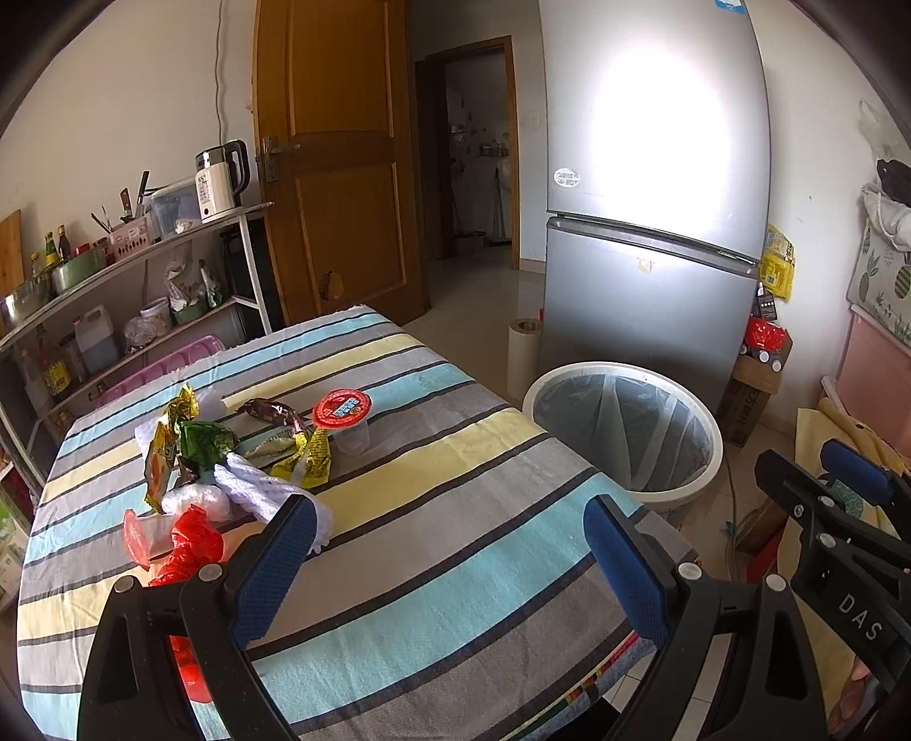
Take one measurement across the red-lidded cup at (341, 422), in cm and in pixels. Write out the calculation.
Actual size ≈ 5.0 cm
Edge pixels: (340, 451), (343, 389)
Apparent size = √((343 − 340)² + (451 − 389)²) = 62 px
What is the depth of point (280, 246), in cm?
108.3
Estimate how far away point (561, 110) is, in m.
0.517
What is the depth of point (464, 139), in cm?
276.4
